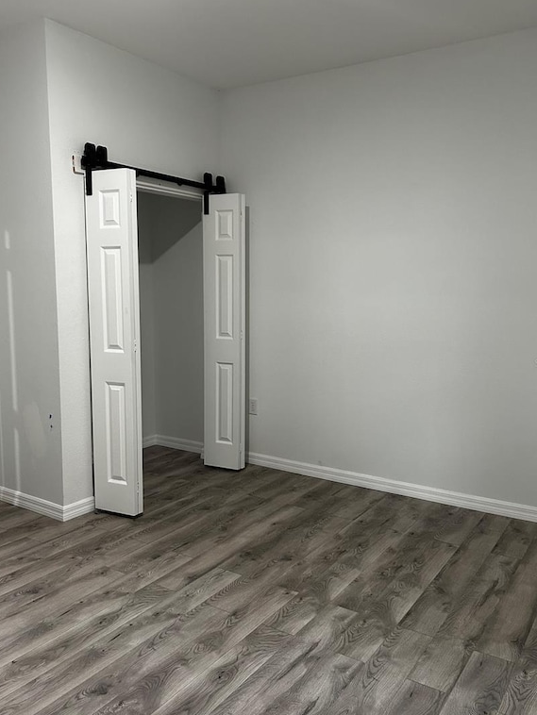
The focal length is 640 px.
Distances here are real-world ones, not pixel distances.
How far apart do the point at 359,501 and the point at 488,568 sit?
3.60 feet

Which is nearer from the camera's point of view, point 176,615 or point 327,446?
point 176,615

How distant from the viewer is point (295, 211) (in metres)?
4.56

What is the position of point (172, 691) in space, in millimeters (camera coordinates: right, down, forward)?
(-337, 1172, 2235)

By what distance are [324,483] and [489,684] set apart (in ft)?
7.55

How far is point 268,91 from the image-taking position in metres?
4.59

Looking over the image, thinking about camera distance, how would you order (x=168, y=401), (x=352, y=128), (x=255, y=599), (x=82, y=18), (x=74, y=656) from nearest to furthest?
(x=74, y=656), (x=255, y=599), (x=82, y=18), (x=352, y=128), (x=168, y=401)

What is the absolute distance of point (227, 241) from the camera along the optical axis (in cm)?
455

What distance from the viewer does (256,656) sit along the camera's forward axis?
2.45m

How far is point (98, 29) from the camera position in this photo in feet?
12.0

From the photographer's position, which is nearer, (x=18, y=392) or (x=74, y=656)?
(x=74, y=656)

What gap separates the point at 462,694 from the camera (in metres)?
2.21

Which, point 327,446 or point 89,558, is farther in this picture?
point 327,446

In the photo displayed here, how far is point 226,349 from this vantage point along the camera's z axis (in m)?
4.67

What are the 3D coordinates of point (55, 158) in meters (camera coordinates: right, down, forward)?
(-1.20, -1.12, 3.62)

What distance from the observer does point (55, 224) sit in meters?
3.65

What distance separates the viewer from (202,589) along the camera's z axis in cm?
299

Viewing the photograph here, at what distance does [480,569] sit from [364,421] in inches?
56.3

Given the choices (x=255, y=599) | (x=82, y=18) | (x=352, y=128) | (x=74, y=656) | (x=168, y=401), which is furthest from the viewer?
(x=168, y=401)

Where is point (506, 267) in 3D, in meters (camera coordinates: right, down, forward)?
(1.41, -0.54, 3.77)

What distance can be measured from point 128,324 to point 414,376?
1.85 meters

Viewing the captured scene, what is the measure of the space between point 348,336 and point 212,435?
1.29 meters

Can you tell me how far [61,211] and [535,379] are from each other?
2.92 m
